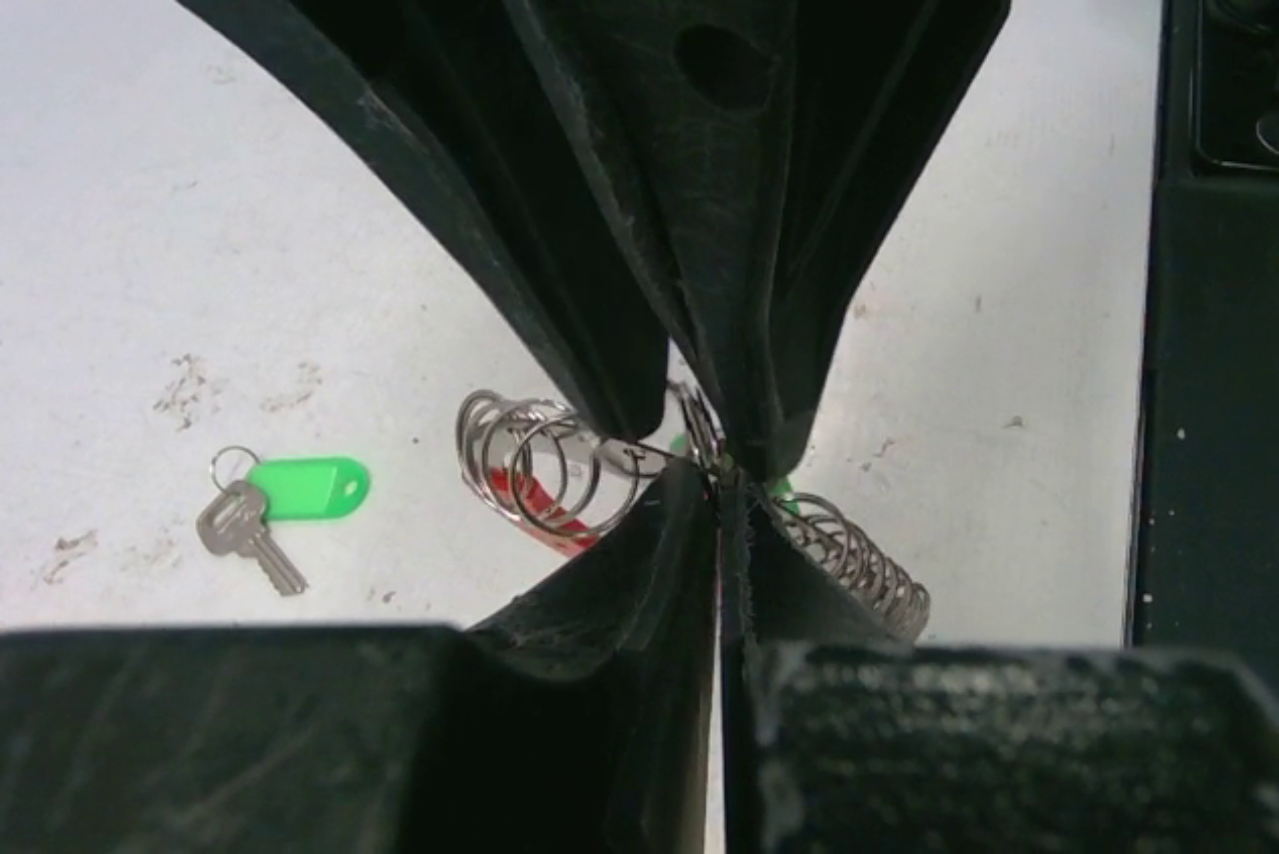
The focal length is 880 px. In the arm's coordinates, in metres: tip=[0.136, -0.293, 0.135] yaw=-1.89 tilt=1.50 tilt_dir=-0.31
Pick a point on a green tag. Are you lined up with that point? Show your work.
Green tag: at (313, 489)
Spot straight below the gripper: (715, 479)
Error right in the image ≈ -0.163 m
Error up in the image ≈ 0.070 m
Image right, in the arm's axes = (cos(yaw), sin(yaw)) = (cos(-1.89), sin(-1.89)) = (-0.314, -0.949)
Image up, in the arm's axes = (-sin(yaw), cos(yaw)) = (0.949, -0.314)
Move = error right · image right + error up · image up = -0.163 · (-0.314, -0.949) + 0.070 · (0.949, -0.314) = (0.118, 0.133) m
Target = tip + move = (0.136, -0.293) + (0.118, 0.133) = (0.254, -0.160) m
Length of the move = √(0.118² + 0.133²) = 0.178 m
Lined up (within 0.02 m)? 0.178 ≥ 0.02, so no
